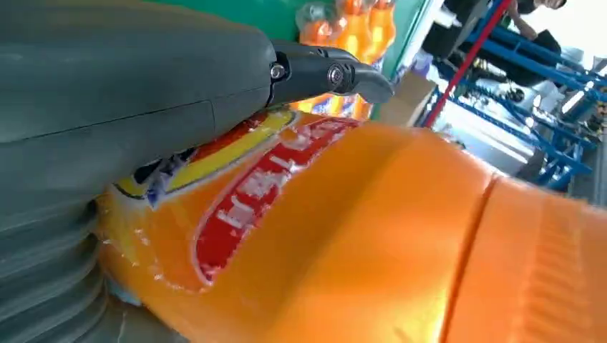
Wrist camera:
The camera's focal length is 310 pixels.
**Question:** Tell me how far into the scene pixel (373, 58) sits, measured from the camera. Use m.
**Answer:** The depth is 0.524 m.

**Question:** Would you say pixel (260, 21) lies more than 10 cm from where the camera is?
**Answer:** yes

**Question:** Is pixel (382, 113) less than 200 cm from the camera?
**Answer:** yes

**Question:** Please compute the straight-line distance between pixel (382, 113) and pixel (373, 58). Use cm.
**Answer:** The distance is about 55.8 cm.

